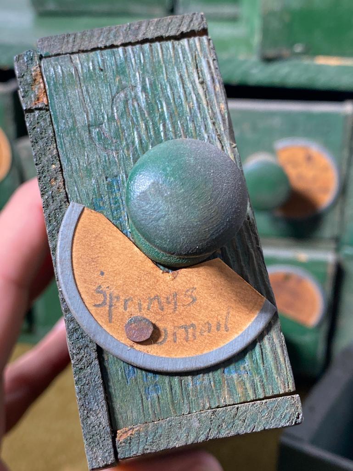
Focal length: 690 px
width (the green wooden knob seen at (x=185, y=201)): 3.2 cm
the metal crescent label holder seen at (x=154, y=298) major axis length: 6.0 cm
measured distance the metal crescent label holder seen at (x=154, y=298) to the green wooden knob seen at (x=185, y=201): 3.7 cm
